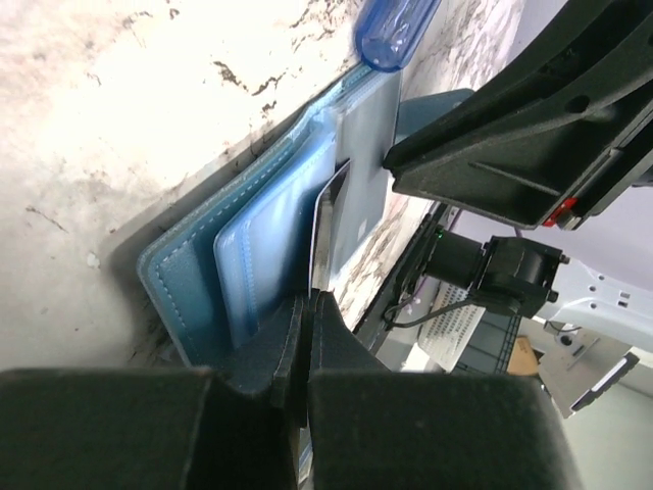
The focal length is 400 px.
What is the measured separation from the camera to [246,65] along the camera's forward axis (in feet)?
0.332

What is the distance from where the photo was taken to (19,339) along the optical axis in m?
0.075

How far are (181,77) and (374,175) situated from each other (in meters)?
0.122

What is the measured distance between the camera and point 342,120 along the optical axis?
142 millimetres

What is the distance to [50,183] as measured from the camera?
6.9 cm

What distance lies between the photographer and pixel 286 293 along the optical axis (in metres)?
0.140

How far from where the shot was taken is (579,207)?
0.194m

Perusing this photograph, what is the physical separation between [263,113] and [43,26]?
0.200 feet

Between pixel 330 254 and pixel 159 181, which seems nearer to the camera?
pixel 159 181

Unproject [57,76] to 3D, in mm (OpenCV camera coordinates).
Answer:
(-44, -28, 63)

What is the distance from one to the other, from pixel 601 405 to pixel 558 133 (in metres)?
3.732

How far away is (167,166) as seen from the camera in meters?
0.091

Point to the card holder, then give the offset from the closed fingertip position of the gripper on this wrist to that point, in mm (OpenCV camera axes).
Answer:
[195, 274], offset (-26, -13, -51)

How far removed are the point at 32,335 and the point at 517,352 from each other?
3.249 meters

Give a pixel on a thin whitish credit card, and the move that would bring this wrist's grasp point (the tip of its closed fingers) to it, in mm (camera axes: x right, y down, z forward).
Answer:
(324,216), offset (5, -31, -3)

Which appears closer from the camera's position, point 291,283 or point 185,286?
point 185,286

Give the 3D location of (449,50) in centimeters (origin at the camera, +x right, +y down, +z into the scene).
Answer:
(8.2, -13.7, 27.3)

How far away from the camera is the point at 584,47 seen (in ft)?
0.563

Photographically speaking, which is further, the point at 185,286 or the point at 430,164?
the point at 430,164
